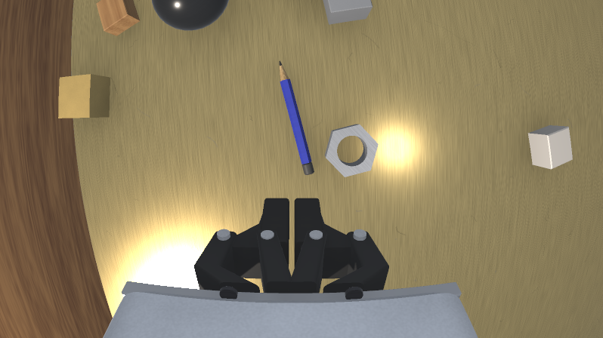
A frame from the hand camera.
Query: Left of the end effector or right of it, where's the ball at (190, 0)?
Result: I'd say left.
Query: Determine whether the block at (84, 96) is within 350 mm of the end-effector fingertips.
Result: Yes.
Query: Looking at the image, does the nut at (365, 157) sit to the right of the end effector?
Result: Yes.
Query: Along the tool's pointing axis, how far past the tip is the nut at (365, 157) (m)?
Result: About 0.122 m.
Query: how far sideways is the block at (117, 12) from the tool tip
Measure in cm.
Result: About 16.3 cm left.
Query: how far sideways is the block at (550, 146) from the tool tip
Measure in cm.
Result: 24.0 cm right.
